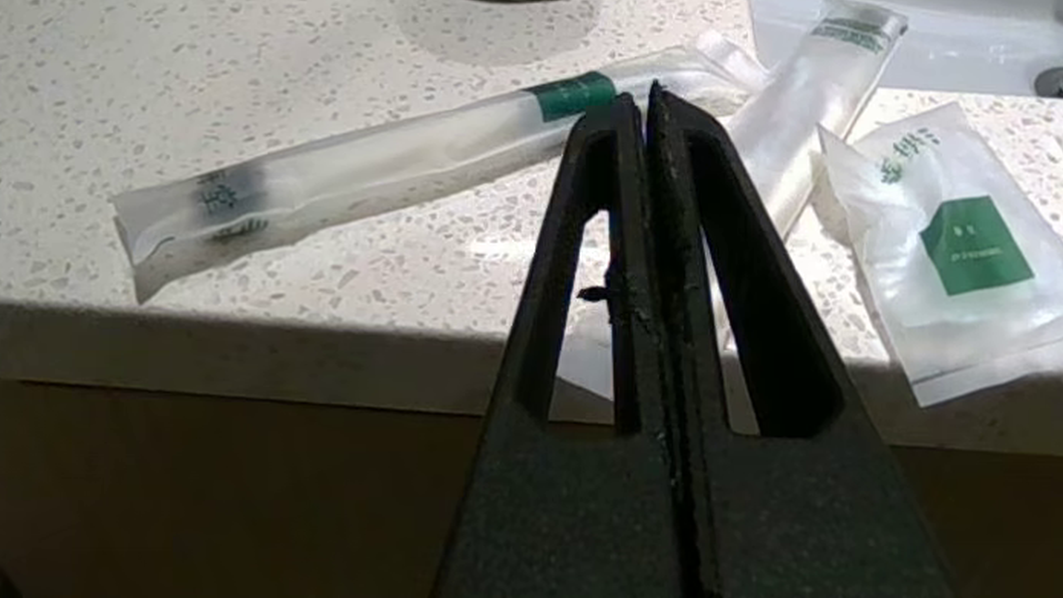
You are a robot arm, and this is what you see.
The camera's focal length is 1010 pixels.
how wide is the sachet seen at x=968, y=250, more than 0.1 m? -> no
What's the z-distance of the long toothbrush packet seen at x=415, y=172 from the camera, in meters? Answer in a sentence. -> The long toothbrush packet seen at x=415, y=172 sits about 0.322 m away.
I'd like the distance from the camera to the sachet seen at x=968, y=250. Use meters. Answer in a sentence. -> I'd say 0.286 m.
